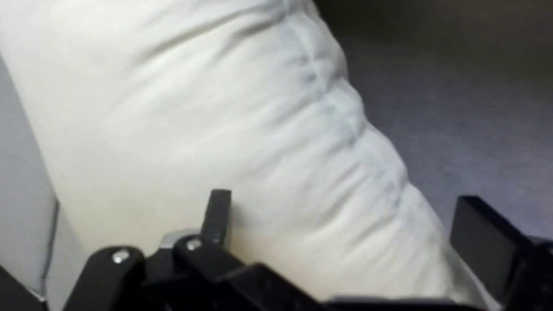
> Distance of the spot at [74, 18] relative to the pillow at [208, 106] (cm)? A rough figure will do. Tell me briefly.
roughly 7 centimeters
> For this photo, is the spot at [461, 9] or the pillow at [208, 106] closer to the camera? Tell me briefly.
The pillow at [208, 106] is nearer the lens.
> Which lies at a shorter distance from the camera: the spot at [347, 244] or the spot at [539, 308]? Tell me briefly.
The spot at [539, 308] is closer to the camera.
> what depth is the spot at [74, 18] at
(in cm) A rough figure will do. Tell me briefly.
18 centimeters.
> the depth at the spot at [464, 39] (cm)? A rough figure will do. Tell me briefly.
Somewhere near 26 centimeters.
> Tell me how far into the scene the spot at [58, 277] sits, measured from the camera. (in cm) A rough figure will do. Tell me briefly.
About 55 centimeters from the camera.
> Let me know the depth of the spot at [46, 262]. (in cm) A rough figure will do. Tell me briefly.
Maybe 57 centimeters.
